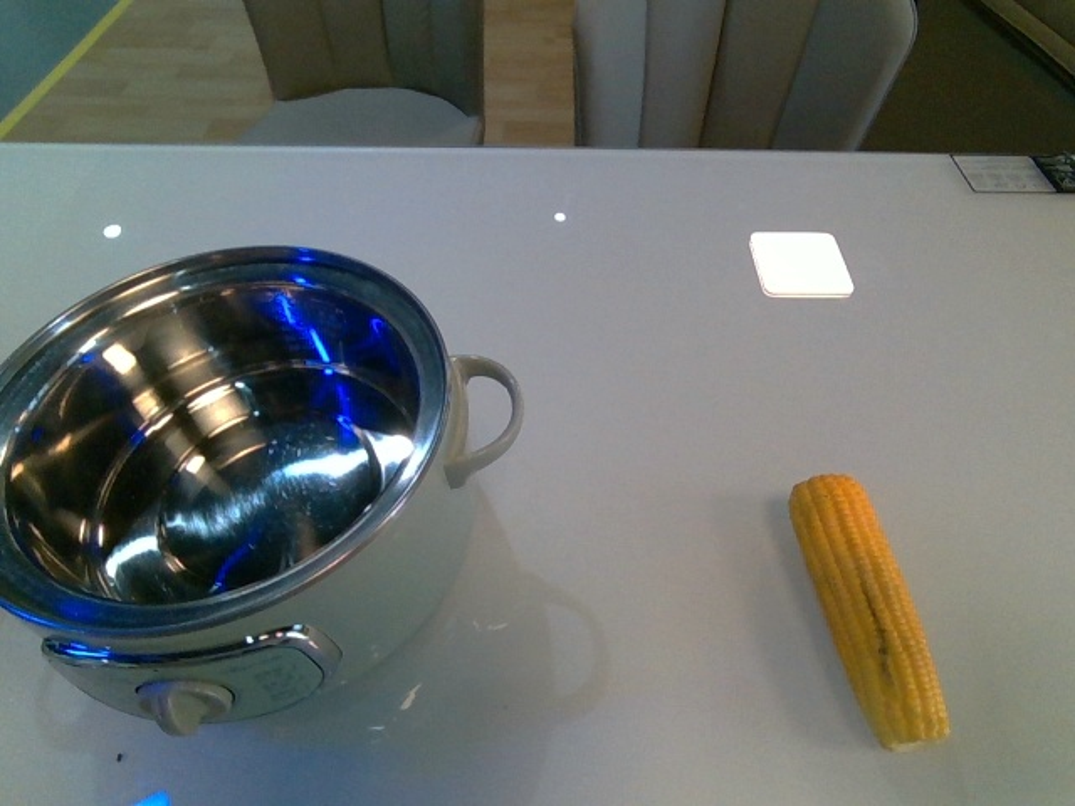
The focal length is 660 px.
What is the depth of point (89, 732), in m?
0.366
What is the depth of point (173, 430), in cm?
42.3
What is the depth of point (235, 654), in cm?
27.3
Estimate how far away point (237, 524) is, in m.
0.382
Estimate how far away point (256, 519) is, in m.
0.392
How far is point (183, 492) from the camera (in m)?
0.433
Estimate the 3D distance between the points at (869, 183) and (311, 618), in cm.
117.4
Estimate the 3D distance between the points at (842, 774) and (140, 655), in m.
0.361
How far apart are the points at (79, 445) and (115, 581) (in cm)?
11.1
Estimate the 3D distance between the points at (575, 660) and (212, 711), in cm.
20.3
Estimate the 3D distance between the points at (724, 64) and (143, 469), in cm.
107.4
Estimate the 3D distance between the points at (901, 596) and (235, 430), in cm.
41.3
